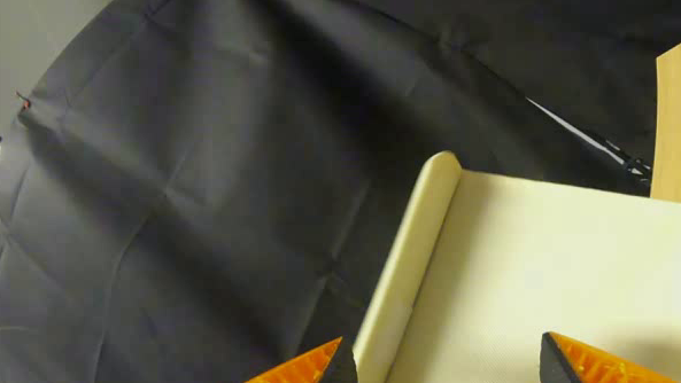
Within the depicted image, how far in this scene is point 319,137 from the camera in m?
0.75

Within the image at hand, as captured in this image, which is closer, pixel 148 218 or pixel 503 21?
pixel 503 21

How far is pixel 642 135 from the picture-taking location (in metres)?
0.68

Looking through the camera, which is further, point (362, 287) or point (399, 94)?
point (399, 94)

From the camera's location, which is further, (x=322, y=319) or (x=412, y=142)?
(x=412, y=142)

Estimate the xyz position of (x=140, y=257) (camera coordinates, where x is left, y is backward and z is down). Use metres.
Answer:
(0.439, -0.718, 0.156)

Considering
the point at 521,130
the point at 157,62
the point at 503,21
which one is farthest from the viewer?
the point at 157,62

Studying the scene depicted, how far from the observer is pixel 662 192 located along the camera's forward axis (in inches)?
14.24

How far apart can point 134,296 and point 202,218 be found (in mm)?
258

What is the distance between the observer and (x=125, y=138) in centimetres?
80.1

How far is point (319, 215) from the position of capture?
28.43 inches

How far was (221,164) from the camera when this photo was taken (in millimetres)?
759

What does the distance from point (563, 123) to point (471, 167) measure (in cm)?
28.1

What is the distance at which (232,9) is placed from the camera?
0.85 meters

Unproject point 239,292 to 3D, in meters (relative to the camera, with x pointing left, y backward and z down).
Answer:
(0.206, -0.696, 0.221)

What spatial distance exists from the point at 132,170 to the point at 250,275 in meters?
0.40

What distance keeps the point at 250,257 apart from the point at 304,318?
16.6 cm

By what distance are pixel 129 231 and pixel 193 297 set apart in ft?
0.73

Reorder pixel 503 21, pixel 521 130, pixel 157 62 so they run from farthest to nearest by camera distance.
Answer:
pixel 157 62 > pixel 521 130 > pixel 503 21

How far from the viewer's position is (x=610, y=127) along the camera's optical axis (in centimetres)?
72.6

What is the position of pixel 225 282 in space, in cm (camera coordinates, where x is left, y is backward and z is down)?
(23.4, -70.1, 20.0)

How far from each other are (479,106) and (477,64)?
13.0cm

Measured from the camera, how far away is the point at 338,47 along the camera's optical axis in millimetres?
819
